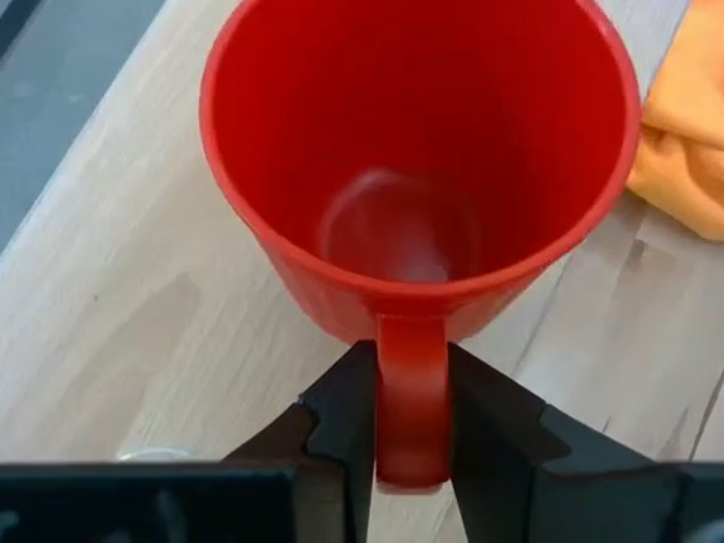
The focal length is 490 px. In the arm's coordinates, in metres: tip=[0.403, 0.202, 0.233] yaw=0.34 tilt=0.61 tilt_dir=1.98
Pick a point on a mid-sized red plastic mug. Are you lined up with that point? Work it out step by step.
Mid-sized red plastic mug: pixel (420, 122)
Going straight down, the gripper lands at: (406, 361)
Offset right in the picture ≈ 0.007 m
Offset up in the picture ≈ 0.071 m
Picture right, in the arm's axes = (cos(yaw), sin(yaw)) = (cos(0.34), sin(0.34)) = (0.943, 0.333)
Picture up, in the arm's axes = (-sin(yaw), cos(yaw)) = (-0.333, 0.943)
Move = offset right × picture right + offset up × picture up = 0.007 × (0.943, 0.333) + 0.071 × (-0.333, 0.943) = (-0.017, 0.069) m
Target = tip + move = (0.403, 0.202) + (-0.017, 0.069) = (0.386, 0.271) m
Distance to move = √((-0.017)² + 0.069²) = 0.071 m
Lined up (within 0.02 m)? 0.071 ≥ 0.02, so no
